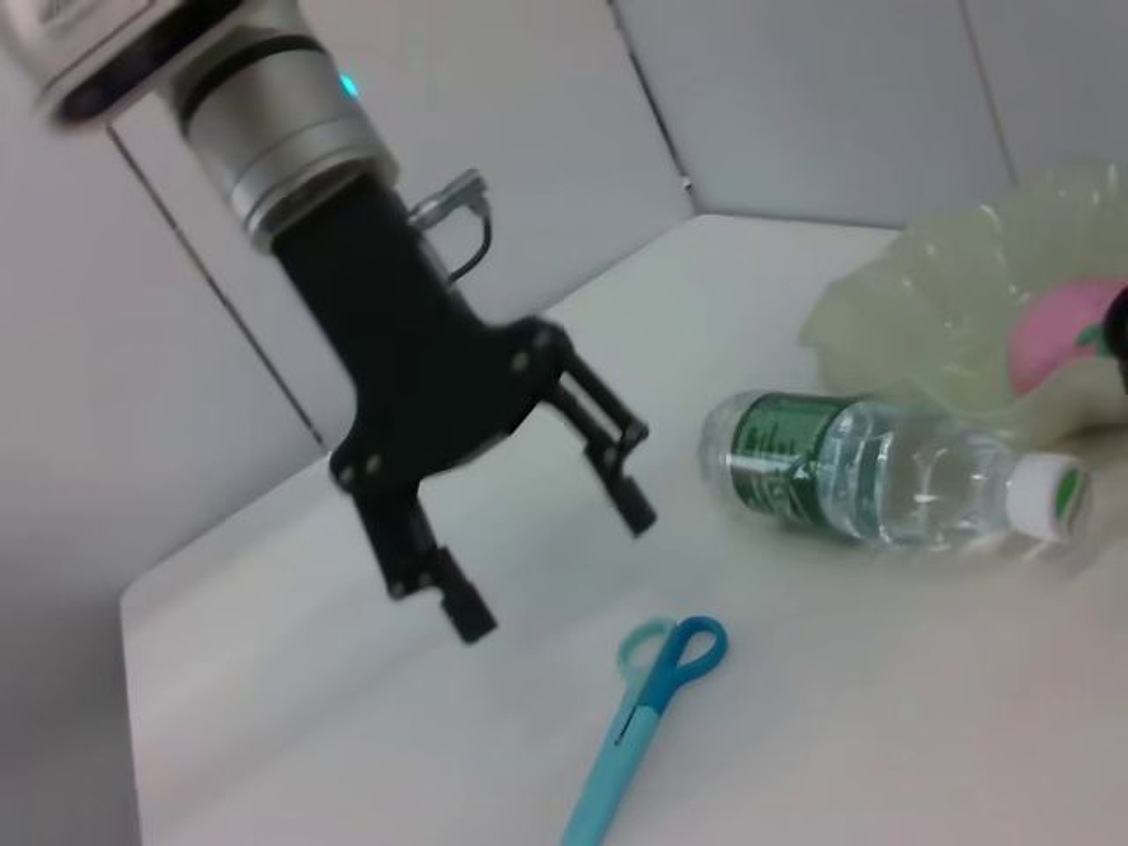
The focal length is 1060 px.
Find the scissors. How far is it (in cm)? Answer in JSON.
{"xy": [653, 686], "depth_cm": 45.2}
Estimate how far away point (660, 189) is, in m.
0.983
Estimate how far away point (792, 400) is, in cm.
49.5
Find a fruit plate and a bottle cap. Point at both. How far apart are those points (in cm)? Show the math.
Fruit plate: pixel (913, 326), depth ≈ 57.6 cm
Bottle cap: pixel (1047, 489), depth ≈ 39.0 cm
Gap across the image ≈ 7.7 cm
Depth gap = 57.6 - 39.0 = 18.6 cm
Straight-line distance = √(gap across the image² + depth gap²) = √(7.7² + 18.6²) = 20.1 cm
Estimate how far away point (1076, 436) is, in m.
0.473
